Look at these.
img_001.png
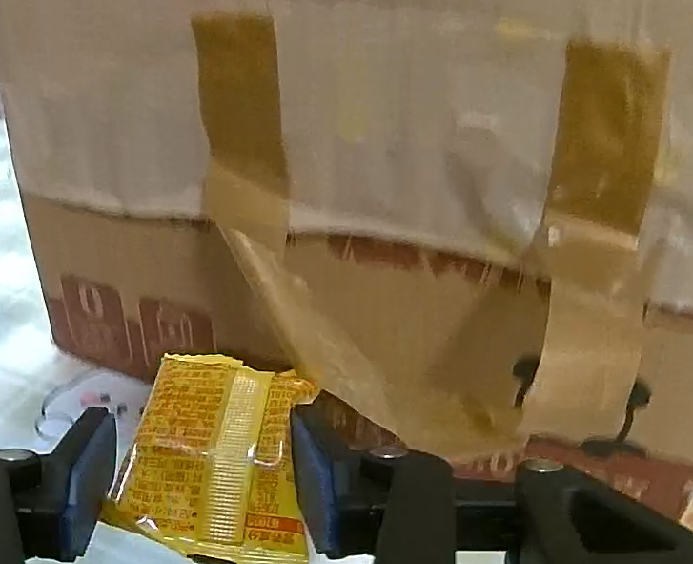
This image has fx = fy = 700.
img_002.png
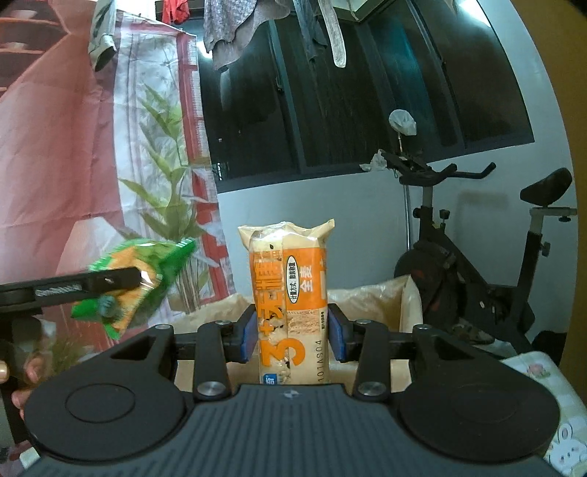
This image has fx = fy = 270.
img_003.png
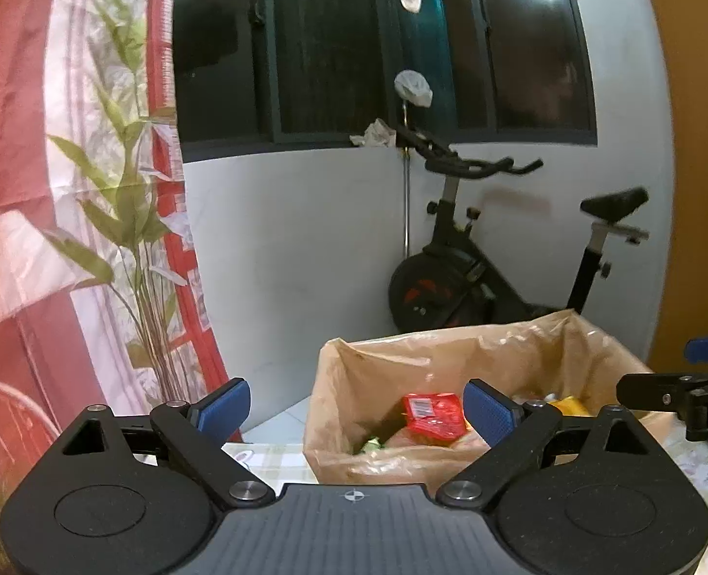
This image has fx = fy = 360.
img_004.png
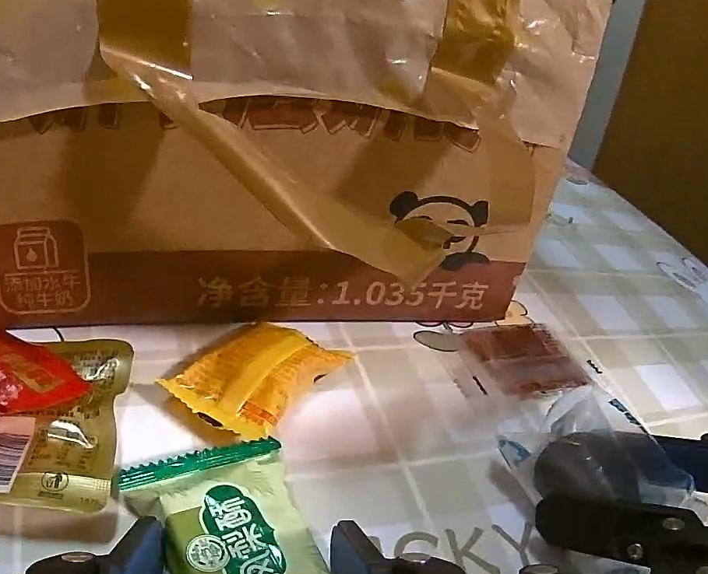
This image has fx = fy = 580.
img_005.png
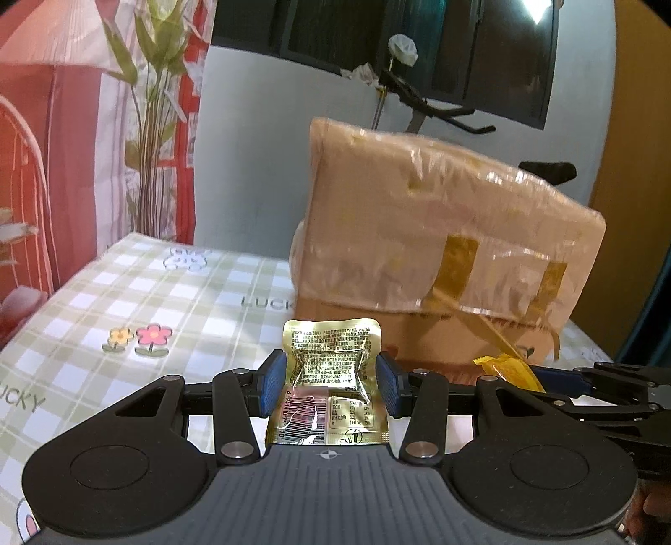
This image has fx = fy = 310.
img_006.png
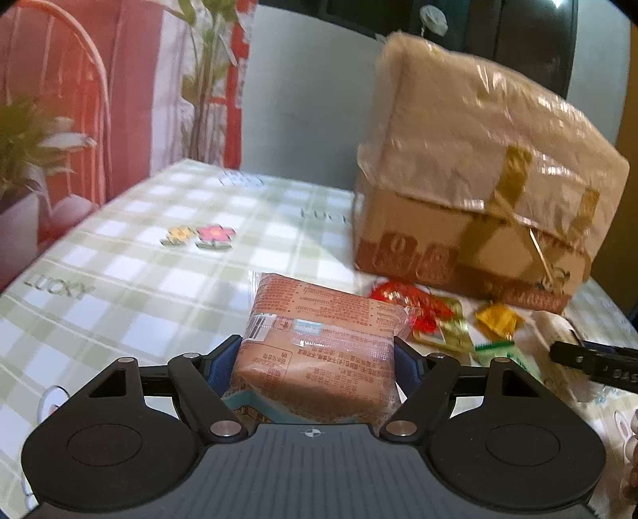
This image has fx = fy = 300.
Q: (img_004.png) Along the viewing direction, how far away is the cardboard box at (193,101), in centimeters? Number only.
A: 16.8
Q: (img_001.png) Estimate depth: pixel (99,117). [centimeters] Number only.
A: 23.5
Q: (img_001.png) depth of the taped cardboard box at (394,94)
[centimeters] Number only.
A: 19.1
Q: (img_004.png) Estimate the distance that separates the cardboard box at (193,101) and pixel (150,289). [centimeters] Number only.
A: 7.9
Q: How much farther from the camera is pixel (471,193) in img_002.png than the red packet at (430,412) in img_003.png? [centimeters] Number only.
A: 78.2
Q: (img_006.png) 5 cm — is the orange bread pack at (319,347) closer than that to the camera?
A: no
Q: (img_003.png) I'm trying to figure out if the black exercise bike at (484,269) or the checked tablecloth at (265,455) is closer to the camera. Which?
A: checked tablecloth
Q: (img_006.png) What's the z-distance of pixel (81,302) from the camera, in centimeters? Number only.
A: 19.1
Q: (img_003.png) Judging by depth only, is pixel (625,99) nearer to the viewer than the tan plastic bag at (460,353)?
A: no
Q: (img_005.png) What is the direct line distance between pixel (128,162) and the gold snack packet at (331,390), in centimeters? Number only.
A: 57.2
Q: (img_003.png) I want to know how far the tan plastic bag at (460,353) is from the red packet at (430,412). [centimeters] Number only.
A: 7.2
